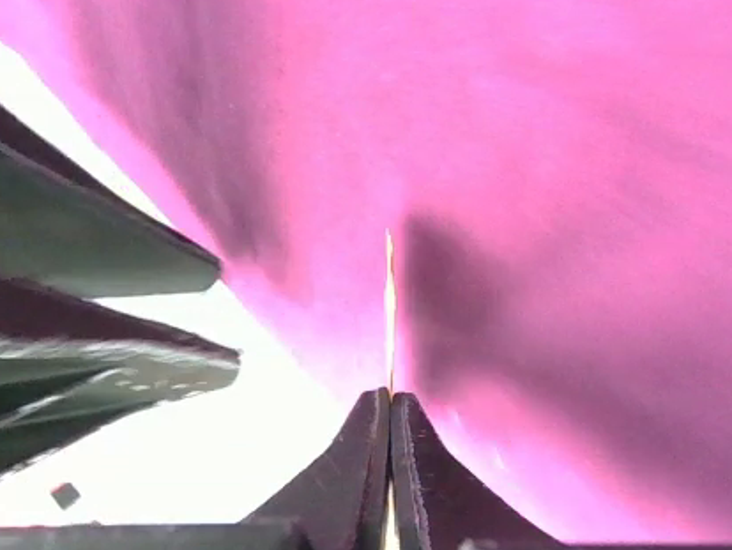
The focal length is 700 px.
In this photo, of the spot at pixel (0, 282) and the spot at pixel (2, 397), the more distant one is the spot at pixel (2, 397).
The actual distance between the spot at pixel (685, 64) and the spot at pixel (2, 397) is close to 14 centimeters.
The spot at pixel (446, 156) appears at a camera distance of 13 centimeters.
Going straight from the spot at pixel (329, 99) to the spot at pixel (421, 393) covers 7 centimeters.
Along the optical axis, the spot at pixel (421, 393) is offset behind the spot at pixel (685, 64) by 8 centimeters.
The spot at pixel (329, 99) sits 14 centimeters from the camera.
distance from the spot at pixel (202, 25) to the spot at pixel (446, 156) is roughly 7 centimeters
